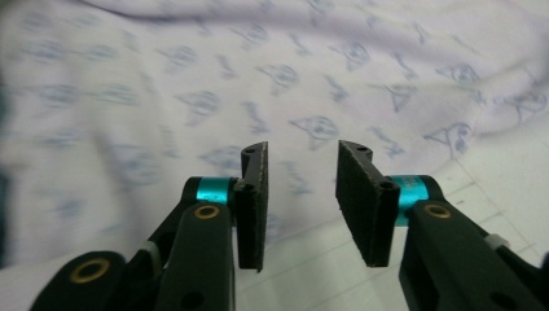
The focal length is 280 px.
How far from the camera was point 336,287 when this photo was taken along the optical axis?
0.434 feet

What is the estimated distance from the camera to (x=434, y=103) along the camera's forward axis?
18.8 cm

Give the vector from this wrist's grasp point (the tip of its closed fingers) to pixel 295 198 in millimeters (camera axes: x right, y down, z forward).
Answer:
(3, 15, 43)

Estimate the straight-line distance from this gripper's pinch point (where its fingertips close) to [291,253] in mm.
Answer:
49

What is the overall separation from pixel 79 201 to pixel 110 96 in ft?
0.26

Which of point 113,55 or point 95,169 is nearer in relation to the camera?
point 95,169

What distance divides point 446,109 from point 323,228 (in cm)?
11.9

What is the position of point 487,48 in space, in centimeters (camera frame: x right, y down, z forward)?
(16.4, -8.2, 21.3)

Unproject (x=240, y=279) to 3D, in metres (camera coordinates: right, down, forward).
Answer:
(-0.016, 0.059, 0.135)

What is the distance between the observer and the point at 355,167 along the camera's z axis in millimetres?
89

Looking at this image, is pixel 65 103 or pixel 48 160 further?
pixel 65 103

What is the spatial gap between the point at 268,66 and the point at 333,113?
0.06 meters

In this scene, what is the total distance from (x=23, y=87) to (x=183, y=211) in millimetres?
210

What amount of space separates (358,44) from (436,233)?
0.630ft

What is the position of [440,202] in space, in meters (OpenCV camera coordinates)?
(0.044, 0.012, 0.074)

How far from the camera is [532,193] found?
0.522 feet

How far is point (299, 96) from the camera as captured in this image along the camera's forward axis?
0.635ft

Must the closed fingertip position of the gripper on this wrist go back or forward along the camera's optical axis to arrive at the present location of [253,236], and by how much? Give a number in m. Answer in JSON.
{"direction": "back", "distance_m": 0.036}

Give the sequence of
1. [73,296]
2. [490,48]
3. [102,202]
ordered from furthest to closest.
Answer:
1. [490,48]
2. [102,202]
3. [73,296]

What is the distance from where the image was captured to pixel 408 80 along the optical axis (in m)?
0.20

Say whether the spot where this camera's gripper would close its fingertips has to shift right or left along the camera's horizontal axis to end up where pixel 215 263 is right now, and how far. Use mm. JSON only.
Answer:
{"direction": "left", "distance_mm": 20}

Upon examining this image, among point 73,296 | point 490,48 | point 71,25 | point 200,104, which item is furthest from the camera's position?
point 71,25

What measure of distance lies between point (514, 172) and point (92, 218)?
242 millimetres

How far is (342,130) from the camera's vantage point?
178mm

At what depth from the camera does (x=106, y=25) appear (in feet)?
0.79

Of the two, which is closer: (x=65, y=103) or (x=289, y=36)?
(x=65, y=103)

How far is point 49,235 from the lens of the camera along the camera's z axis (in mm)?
147
